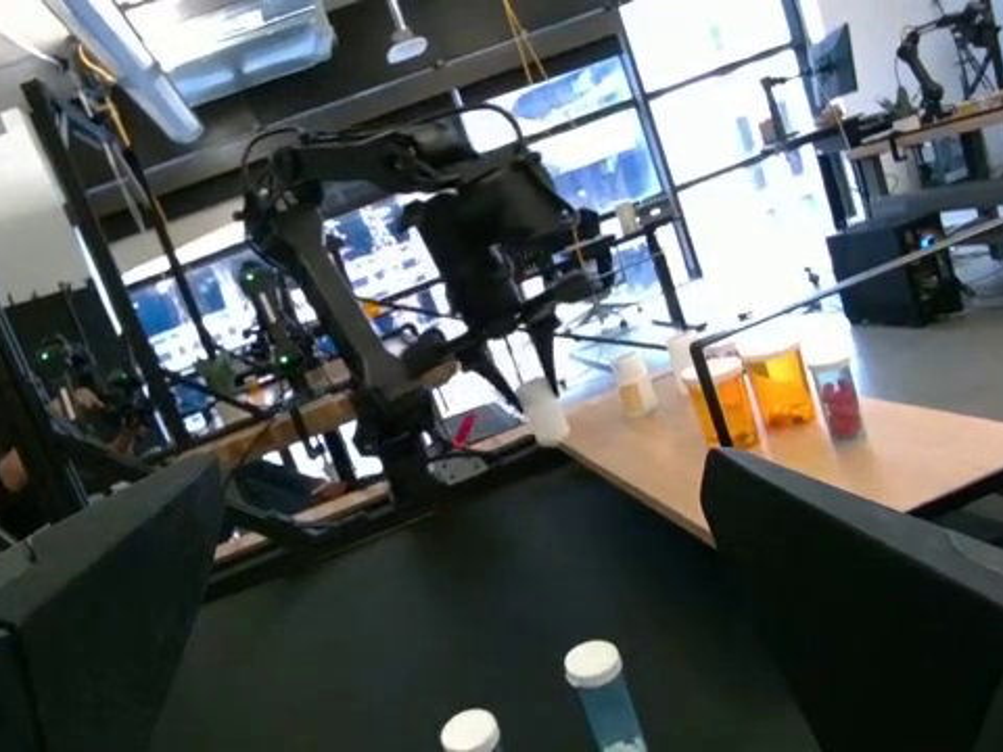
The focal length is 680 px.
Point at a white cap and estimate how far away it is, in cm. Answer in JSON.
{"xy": [592, 661], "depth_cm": 32.6}
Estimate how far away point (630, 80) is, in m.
4.219
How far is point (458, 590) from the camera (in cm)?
59.4
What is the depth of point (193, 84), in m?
4.004
